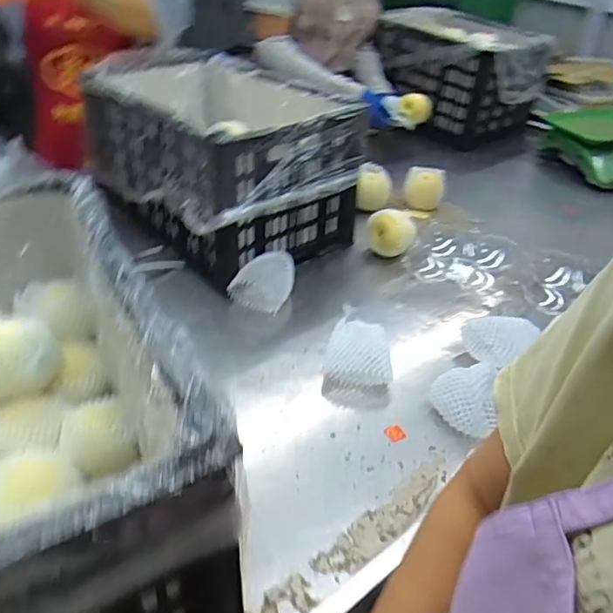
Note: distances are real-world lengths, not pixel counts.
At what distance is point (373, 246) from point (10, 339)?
714mm

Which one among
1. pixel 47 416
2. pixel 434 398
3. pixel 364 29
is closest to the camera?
pixel 47 416

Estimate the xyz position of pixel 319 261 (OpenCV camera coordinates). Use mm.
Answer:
(28, -92, 1113)

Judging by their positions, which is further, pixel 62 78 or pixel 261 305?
pixel 62 78

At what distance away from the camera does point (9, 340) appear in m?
0.586

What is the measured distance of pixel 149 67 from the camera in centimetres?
115.5

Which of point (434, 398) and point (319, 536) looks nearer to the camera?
point (319, 536)

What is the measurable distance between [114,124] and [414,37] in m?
0.967

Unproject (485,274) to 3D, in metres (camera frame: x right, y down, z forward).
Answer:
(0.344, -0.061, 1.046)

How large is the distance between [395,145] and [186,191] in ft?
2.842

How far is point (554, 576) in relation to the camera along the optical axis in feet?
0.790

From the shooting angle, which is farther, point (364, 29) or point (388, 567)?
point (364, 29)

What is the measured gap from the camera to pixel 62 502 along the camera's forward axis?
0.520 m

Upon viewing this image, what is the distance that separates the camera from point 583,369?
255mm

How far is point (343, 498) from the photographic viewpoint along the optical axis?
64.4 centimetres

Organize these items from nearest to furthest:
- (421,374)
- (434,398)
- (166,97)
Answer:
(434,398), (421,374), (166,97)

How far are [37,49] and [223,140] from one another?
0.659m

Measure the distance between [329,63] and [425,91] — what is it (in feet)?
0.986

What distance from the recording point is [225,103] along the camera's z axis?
1.234 meters

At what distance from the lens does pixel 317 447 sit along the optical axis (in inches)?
27.73

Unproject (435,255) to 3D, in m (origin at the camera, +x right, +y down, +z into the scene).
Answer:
(0.259, -0.102, 1.086)

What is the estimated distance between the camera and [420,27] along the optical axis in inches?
63.24

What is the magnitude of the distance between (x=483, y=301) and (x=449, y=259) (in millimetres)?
129
